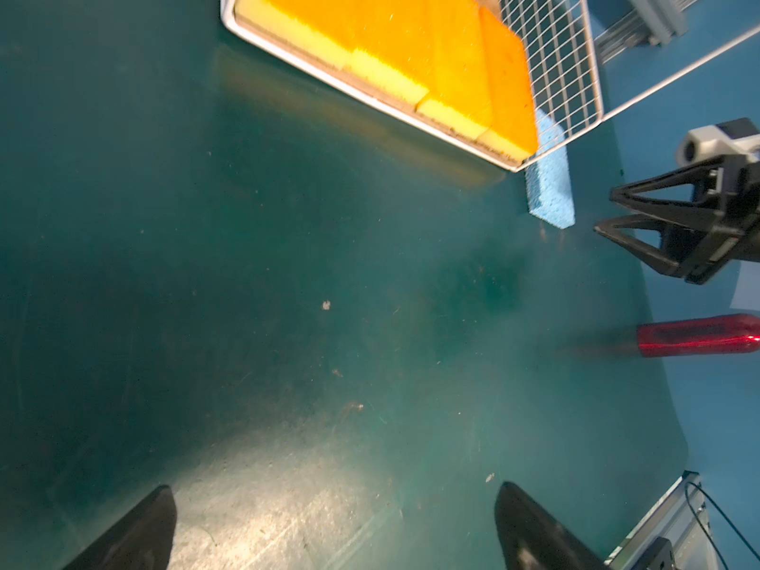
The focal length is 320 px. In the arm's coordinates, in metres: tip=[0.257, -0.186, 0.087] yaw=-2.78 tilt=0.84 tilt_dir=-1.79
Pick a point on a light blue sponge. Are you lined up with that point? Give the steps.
Light blue sponge: pixel (548, 188)
Where the gripper would land if lowered straight down: (251, 452)
Gap right in the picture ≈ 0.308 m
Gap up in the picture ≈ 0.221 m
Picture right, in the arm's axes = (cos(yaw), sin(yaw)) = (cos(-2.78), sin(-2.78)) = (-0.935, -0.354)
Picture up, in the arm's axes = (-sin(yaw), cos(yaw)) = (0.354, -0.935)
Move = gap right × picture right + gap up × picture up = 0.308 × (-0.935, -0.354) + 0.221 × (0.354, -0.935) = (-0.210, -0.316) m
New position = tip + move = (0.257, -0.186) + (-0.210, -0.316) = (0.047, -0.502) m
Length of the move = √((-0.210)² + (-0.316)²) = 0.379 m
Lined up (within 0.02 m)? 0.379 ≥ 0.02, so no
